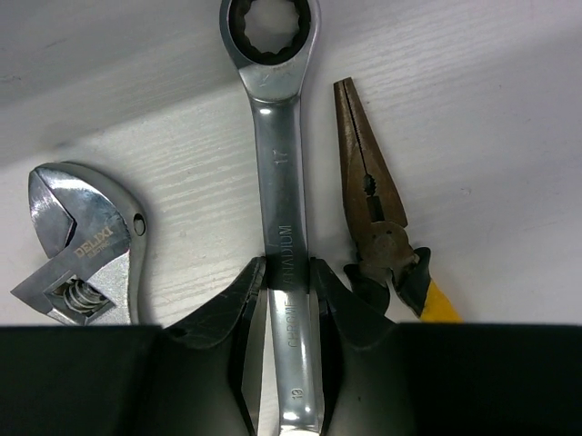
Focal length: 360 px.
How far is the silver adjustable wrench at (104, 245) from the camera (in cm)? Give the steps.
Real span ≈ 4.0 cm
Opposite edges: (40, 241), (143, 249)
Span in pixels = sqrt((143 - 40)^2 + (249 - 241)^2) = 103 px
Depth = focal length * real span / span in pixels = 360 * 4.0 / 103 = 14.0 cm
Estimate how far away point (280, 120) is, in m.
0.125
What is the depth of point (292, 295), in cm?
14.3
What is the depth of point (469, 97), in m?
0.124
